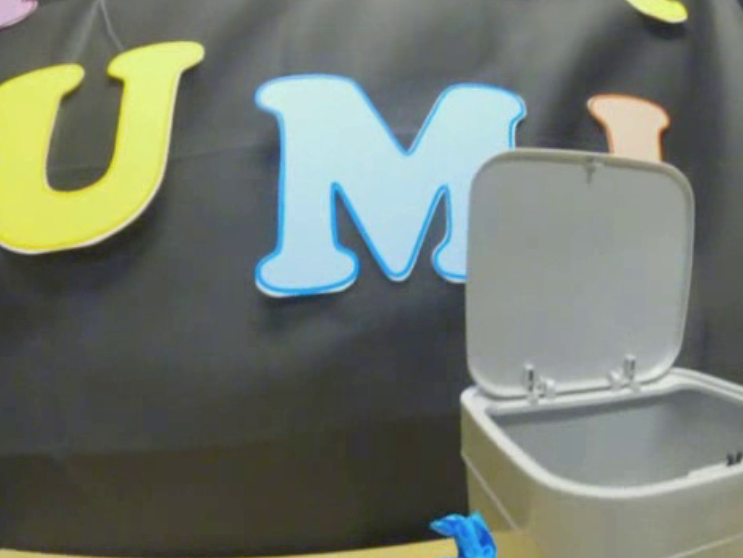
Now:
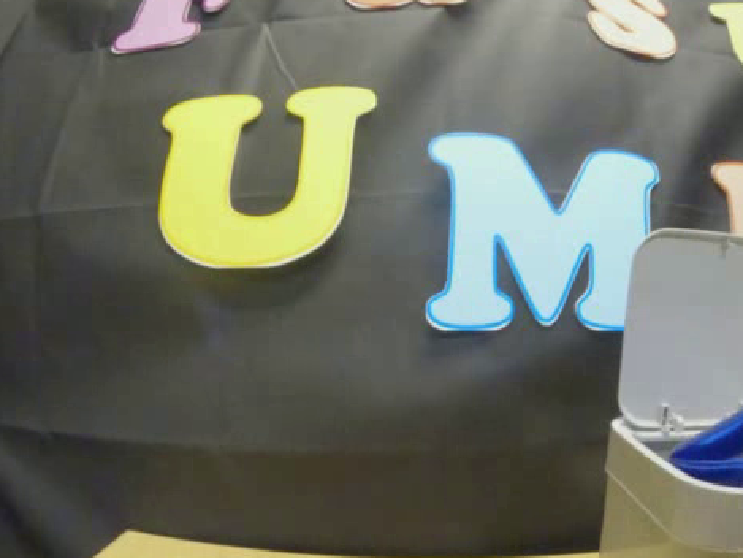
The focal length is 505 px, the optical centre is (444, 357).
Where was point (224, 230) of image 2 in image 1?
[41, 210]
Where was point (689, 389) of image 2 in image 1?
[560, 342]
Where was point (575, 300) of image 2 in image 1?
[432, 249]
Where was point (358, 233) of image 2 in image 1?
[184, 198]
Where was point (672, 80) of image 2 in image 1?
[544, 15]
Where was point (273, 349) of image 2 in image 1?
[102, 337]
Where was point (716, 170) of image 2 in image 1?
[593, 104]
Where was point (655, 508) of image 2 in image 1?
[510, 508]
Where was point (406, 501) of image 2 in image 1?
[268, 494]
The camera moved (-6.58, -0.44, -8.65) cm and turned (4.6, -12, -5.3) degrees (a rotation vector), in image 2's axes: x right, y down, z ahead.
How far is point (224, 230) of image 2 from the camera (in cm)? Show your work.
Same point in image 1: (41, 210)
Lens distortion: too large to triangulate
Depth ≈ 72.6 cm
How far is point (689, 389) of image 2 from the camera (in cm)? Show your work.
Same point in image 1: (560, 342)
Lens distortion: too large to triangulate
Depth ≈ 44.7 cm
